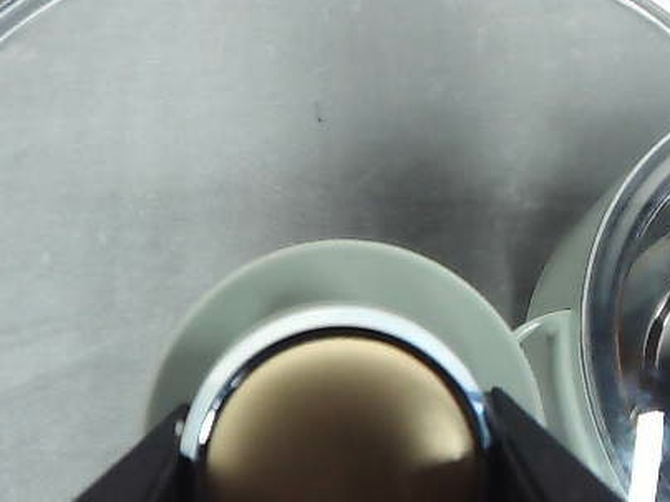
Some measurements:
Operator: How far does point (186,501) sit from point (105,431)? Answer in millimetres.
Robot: 354 millimetres
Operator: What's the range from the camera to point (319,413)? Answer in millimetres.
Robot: 106 millimetres
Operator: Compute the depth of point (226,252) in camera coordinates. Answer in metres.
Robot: 0.47 metres
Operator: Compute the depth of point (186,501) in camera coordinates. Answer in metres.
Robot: 0.11 metres
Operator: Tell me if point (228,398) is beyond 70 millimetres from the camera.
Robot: Yes
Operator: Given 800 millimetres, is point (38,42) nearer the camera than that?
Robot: Yes
